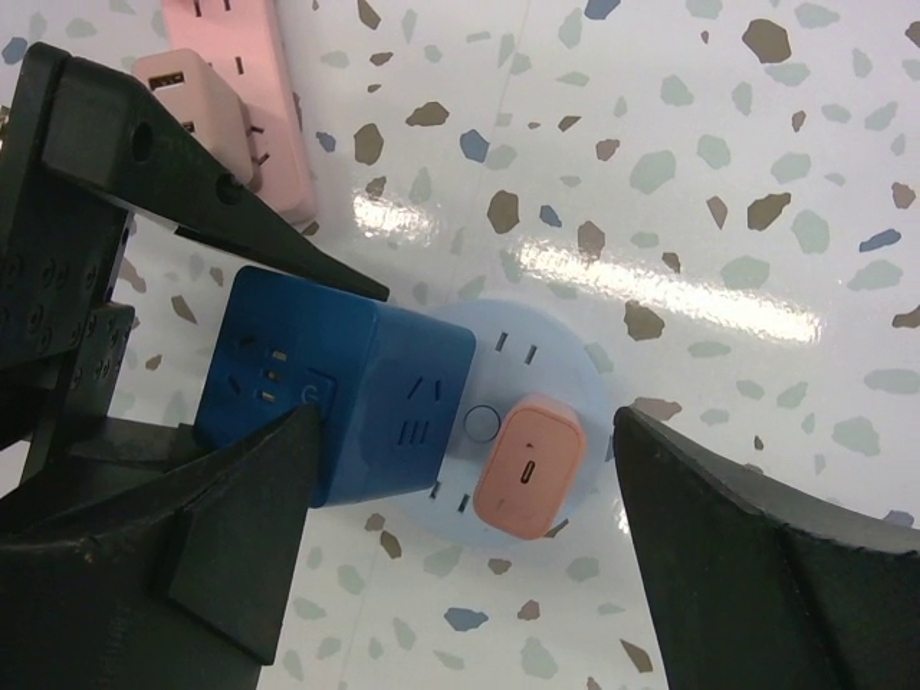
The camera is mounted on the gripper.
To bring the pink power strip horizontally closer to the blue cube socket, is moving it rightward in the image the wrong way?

No.

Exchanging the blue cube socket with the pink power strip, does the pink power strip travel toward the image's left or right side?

Right.

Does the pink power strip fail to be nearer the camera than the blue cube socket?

Yes.

